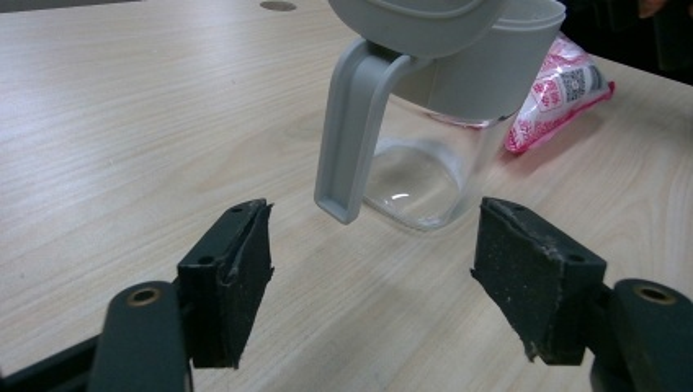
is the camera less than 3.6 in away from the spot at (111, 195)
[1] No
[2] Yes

1

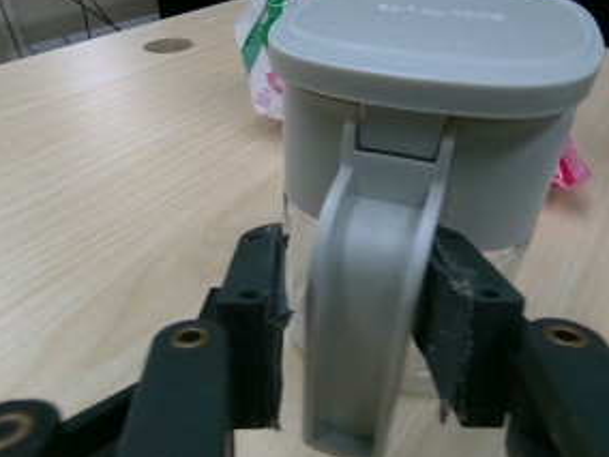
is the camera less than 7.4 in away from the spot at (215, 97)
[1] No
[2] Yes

1

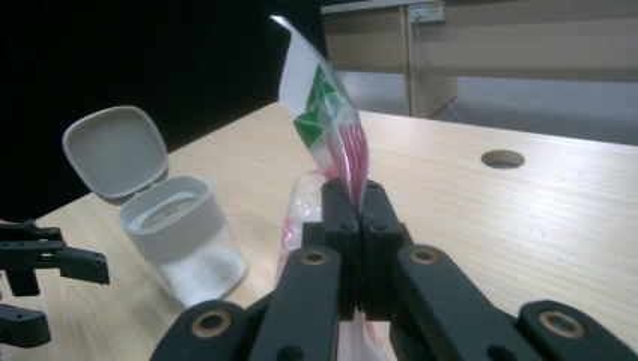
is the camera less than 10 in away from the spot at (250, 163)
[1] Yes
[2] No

2

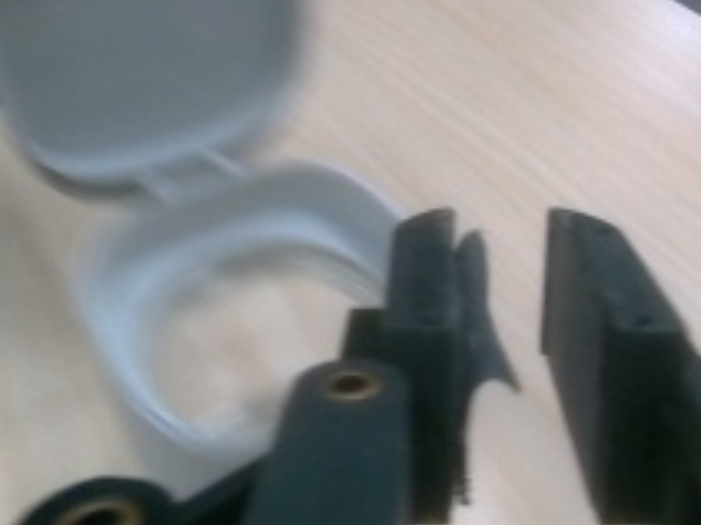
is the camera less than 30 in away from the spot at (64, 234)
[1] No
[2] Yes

2

